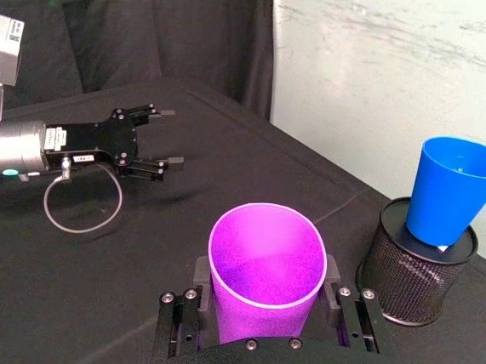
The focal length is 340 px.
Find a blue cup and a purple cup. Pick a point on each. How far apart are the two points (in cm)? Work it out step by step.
Blue cup: pixel (449, 160), depth ≈ 29.7 cm
Purple cup: pixel (266, 248), depth ≈ 17.3 cm
Offset across the image ≈ 17.9 cm
Depth offset = 29.7 - 17.3 = 12.4 cm
Total distance = √(offset across the image² + depth offset²) = √(17.9² + 12.4²) = 21.8 cm
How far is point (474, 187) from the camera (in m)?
0.246
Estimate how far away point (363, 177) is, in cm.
88.1
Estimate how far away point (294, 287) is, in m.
0.172
